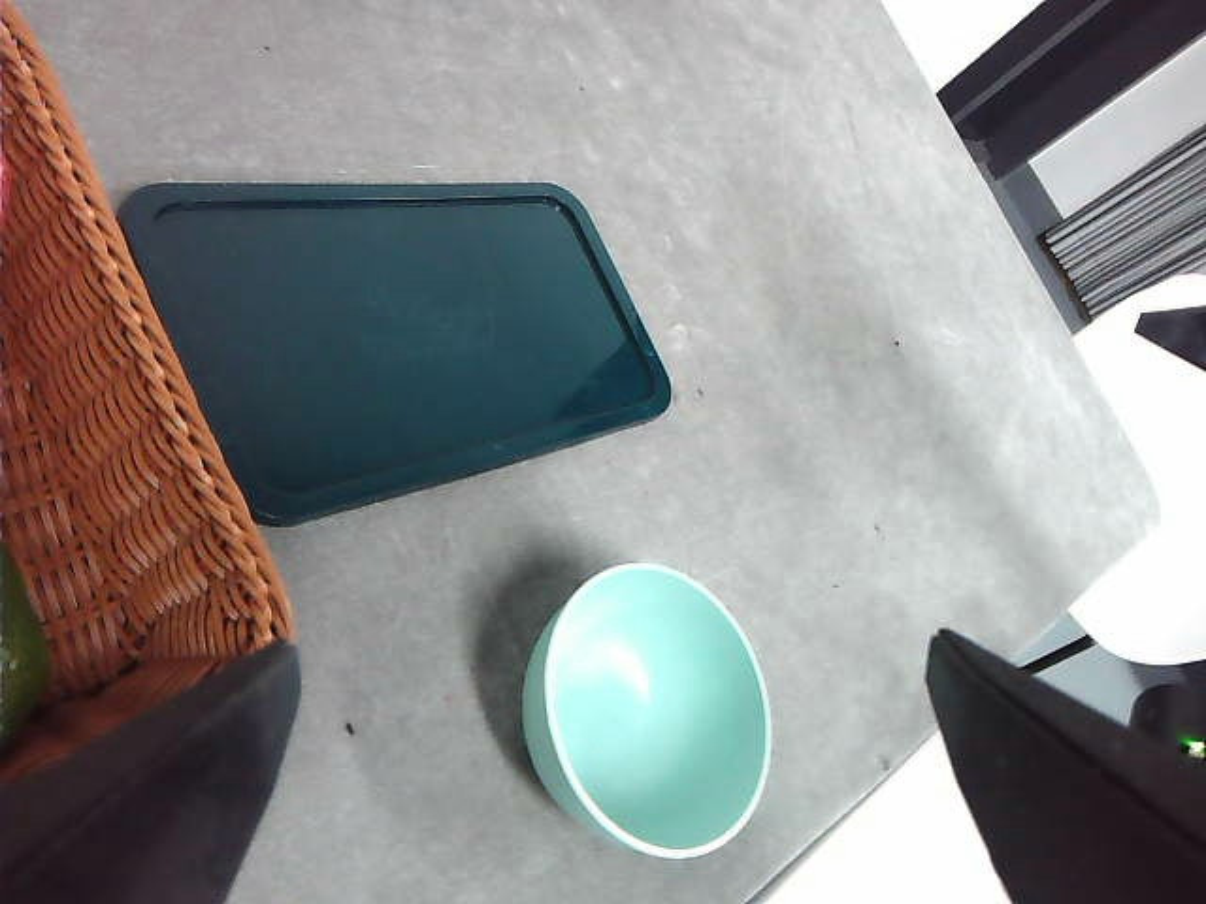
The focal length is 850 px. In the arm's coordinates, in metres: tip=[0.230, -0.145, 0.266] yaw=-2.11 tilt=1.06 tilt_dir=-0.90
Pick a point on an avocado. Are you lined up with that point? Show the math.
Avocado: at (14, 650)
Going straight down, the gripper lands at: (242, 880)
Gap right in the image ≈ -0.087 m
Gap up in the image ≈ 0.050 m
Image right, in the arm's axes = (cos(yaw), sin(yaw)) = (cos(-2.11), sin(-2.11)) = (-0.513, -0.858)
Image up, in the arm's axes = (-sin(yaw), cos(yaw)) = (0.858, -0.513)
Move = gap right × image right + gap up × image up = -0.087 × (-0.513, -0.858) + 0.050 × (0.858, -0.513) = (0.088, 0.049) m
New position = tip + move = (0.230, -0.145) + (0.088, 0.049) = (0.318, -0.096) m
Length of the move = √(0.088² + 0.049²) = 0.101 m
Lined up (within 0.02 m)? 0.101 ≥ 0.02, so no
